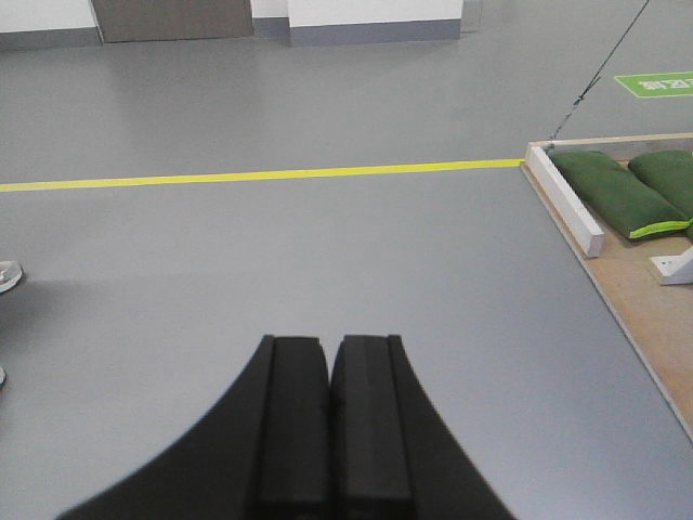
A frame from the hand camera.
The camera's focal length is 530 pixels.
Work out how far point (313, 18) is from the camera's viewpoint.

2.97m

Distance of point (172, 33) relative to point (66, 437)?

2.72m

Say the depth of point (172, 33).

3.25m

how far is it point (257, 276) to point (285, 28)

2.20m

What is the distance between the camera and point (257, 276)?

1.48m

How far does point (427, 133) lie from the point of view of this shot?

2.12m

